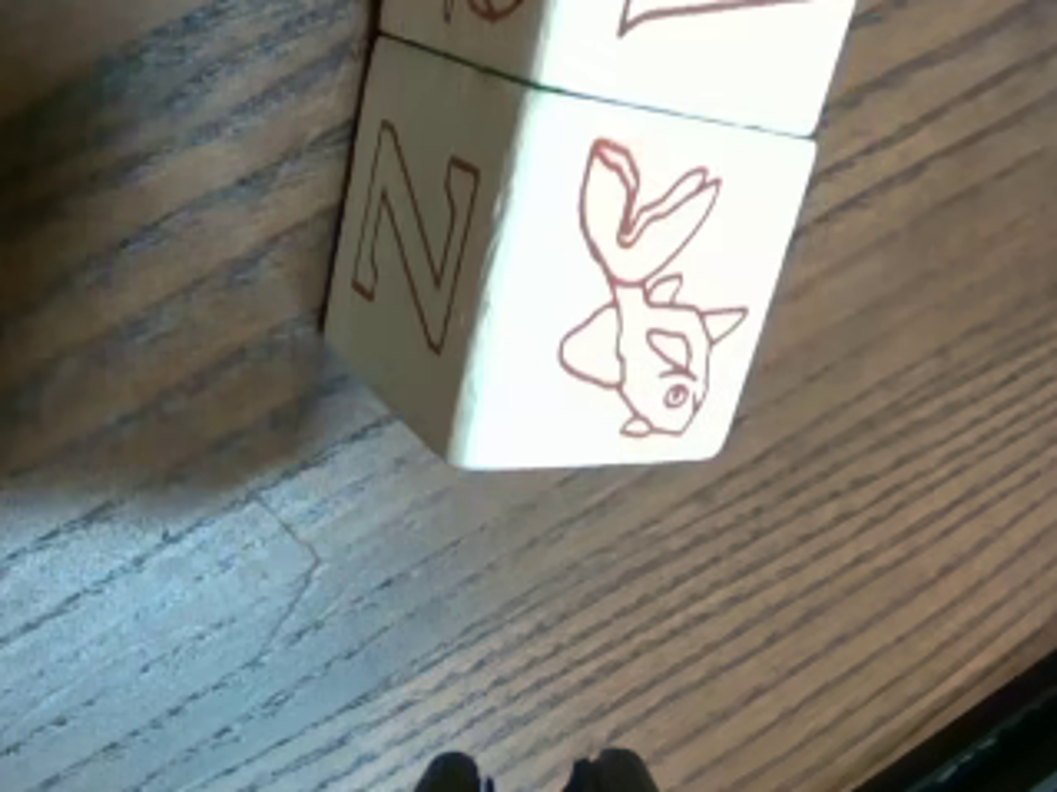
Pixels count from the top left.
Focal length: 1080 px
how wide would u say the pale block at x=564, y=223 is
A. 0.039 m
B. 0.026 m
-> A. 0.039 m
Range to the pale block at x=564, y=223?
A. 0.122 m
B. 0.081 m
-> B. 0.081 m
